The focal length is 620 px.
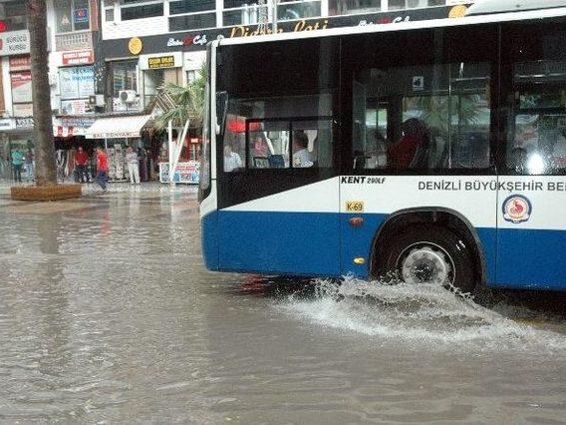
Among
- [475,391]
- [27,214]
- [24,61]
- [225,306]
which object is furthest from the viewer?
[24,61]

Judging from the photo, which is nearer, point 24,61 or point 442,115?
point 442,115

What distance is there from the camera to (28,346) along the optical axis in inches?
224

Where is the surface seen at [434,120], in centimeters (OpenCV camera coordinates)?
(155, -94, 627)

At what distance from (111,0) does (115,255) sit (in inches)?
1005

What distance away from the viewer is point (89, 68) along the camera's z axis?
109 feet

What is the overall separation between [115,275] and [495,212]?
5411mm

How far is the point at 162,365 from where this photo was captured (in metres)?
5.10

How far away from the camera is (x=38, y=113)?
2010 centimetres

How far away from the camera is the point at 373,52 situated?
650 cm

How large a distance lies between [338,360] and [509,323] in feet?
6.38

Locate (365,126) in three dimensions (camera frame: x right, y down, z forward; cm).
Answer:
(87, -91, 653)

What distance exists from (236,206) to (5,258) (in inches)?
212

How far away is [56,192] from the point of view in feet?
68.3

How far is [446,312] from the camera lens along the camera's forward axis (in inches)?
249

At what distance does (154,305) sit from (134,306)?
0.77 feet

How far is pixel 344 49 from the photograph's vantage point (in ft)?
21.6

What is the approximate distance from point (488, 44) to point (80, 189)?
60.8 ft

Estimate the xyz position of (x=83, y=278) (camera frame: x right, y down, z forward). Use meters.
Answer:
(-2.82, 0.94, 8.75)

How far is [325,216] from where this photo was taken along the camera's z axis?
6.68 m

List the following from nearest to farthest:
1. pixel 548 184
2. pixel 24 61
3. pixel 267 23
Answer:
pixel 548 184 < pixel 267 23 < pixel 24 61

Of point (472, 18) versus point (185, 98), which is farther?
point (185, 98)

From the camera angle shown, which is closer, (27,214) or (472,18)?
(472,18)
